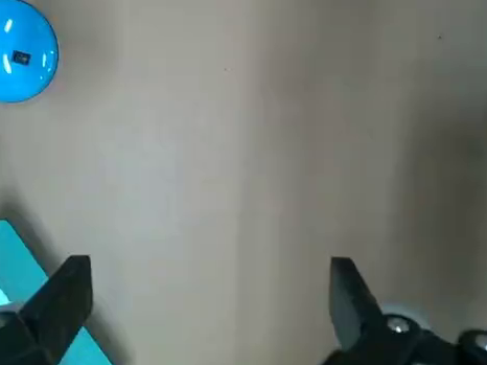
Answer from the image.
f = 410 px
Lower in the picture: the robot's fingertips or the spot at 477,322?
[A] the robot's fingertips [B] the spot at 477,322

B

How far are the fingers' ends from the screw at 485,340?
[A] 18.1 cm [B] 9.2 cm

B

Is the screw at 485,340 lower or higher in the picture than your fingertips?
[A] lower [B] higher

A

